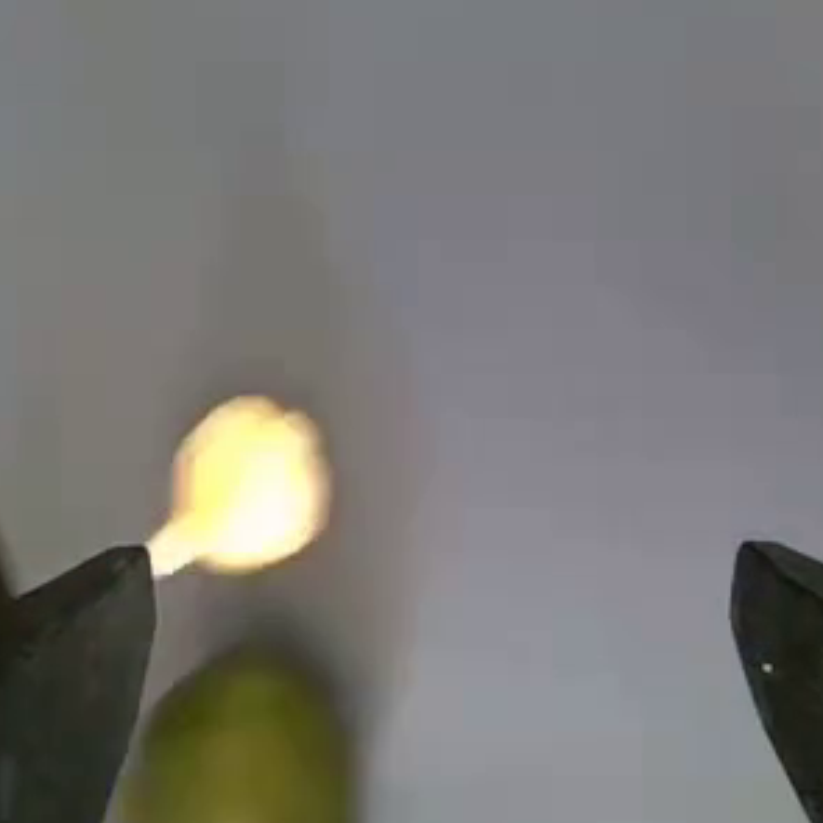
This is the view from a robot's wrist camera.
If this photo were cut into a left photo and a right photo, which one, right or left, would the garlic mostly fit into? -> left
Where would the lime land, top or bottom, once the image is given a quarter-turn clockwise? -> top
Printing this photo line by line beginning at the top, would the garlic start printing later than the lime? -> no
